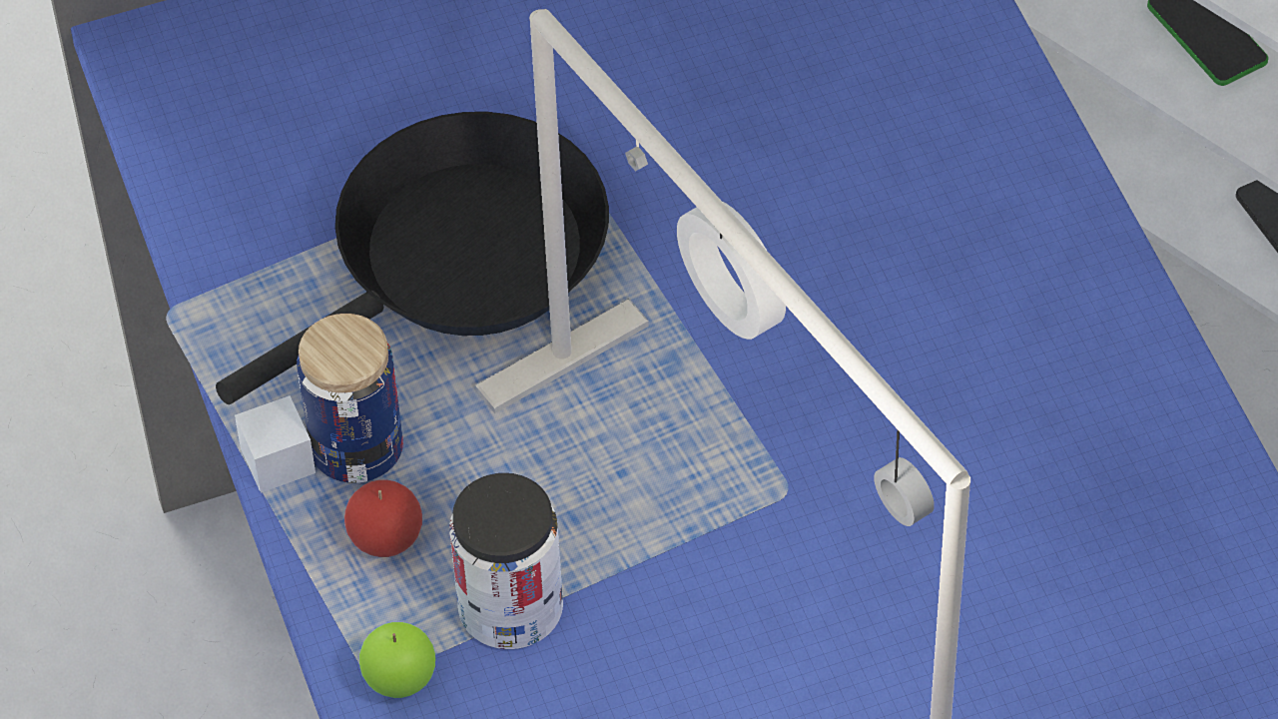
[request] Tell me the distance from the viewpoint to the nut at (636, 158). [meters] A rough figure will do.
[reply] 3.0 m
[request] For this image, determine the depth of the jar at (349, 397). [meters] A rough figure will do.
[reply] 3.2 m
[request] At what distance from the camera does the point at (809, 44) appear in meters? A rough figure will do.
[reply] 3.6 m
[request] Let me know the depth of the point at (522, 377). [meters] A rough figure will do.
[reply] 3.4 m
